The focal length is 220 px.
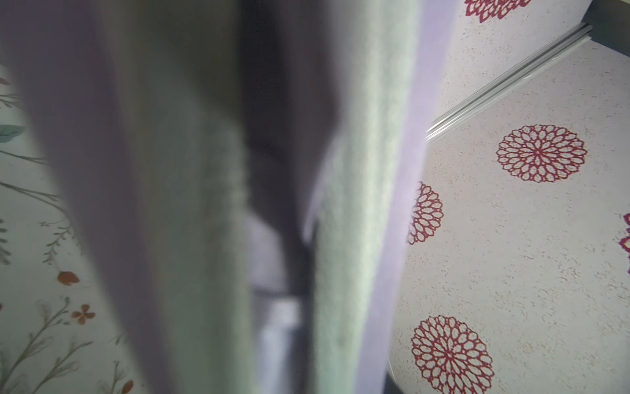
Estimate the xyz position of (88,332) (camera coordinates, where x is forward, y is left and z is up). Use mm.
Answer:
(144, 138, -85)

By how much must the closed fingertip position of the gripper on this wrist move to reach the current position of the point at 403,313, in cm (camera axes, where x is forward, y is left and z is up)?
(52.7, -29.5, -26.4)

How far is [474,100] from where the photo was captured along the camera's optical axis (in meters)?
0.677

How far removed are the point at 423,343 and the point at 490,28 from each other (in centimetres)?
76.3

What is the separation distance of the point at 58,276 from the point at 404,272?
2.347 ft

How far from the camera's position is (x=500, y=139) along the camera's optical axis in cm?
64.2

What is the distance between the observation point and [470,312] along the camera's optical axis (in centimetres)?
55.4

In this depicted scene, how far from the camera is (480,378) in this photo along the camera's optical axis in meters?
0.505

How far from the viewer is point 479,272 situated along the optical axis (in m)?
0.571

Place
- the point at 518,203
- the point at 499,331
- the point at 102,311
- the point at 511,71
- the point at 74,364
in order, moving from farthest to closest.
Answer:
1. the point at 511,71
2. the point at 518,203
3. the point at 499,331
4. the point at 102,311
5. the point at 74,364

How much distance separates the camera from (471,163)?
0.661 meters

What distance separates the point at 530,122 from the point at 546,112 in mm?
43

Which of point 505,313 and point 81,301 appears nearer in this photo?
point 81,301

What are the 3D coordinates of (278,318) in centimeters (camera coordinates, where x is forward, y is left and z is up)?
(6.4, 0.6, -3.4)

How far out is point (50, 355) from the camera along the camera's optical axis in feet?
0.415

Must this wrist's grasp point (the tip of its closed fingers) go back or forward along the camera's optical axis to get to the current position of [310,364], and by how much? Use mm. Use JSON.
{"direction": "back", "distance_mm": 29}

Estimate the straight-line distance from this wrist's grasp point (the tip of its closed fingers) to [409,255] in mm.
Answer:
671

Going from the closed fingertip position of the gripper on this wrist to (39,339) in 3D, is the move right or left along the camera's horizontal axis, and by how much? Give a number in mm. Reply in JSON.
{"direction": "left", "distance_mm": 150}

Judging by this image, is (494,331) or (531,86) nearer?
(494,331)

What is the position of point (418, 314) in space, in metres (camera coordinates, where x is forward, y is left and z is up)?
(0.605, -0.328, -0.308)

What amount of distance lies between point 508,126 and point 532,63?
0.550 ft

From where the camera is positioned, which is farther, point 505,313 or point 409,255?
point 409,255

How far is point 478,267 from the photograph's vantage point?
57.4 centimetres

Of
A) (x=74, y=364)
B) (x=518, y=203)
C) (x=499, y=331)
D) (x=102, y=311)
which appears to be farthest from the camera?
(x=518, y=203)

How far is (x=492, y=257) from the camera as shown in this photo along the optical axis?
0.566m

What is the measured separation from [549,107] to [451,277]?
0.517 metres

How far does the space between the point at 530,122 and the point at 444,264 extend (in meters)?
0.446
